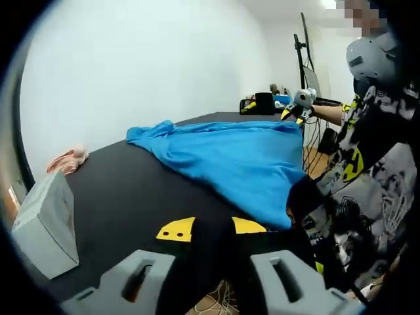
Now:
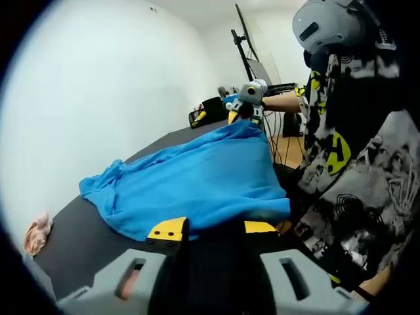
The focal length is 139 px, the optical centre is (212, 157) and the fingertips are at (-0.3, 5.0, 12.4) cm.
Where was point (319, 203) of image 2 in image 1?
[328, 202]
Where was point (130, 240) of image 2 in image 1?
[183, 177]
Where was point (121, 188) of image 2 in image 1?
[174, 140]
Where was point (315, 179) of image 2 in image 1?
[331, 183]
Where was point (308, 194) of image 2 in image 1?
[321, 194]
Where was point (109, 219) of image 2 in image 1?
[165, 159]
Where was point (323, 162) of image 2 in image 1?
[341, 170]
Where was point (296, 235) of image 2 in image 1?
[301, 225]
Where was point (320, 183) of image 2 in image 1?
[334, 187]
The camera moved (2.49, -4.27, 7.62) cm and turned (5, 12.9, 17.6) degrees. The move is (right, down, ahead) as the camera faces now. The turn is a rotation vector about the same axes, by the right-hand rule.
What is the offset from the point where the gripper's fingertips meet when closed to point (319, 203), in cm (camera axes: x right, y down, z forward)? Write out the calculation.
In image 1: (328, 202)
Lens distortion: too large to triangulate
Estimated depth ≈ 21.5 cm
Right of the camera ≈ 22.4 cm
Down from the camera ≈ 9.5 cm
From the fingertips = (right, down, depth) − fingertips = (22.4, 9.5, 21.5) − (-0.3, 5.0, 12.4) = (22.7, 4.5, 9.1) cm
Would closing now pinch that exact spot? no
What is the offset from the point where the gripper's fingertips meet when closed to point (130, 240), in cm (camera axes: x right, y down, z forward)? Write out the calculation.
In image 1: (183, 177)
Lens distortion: too large to triangulate
Estimated depth ≈ 13.3 cm
Right of the camera ≈ -10.6 cm
Down from the camera ≈ 10.8 cm
From the fingertips = (right, down, depth) − fingertips = (-10.6, 10.8, 13.3) − (-0.3, 5.0, 12.4) = (-10.3, 5.8, 0.9) cm
Would closing now pinch that exact spot? no
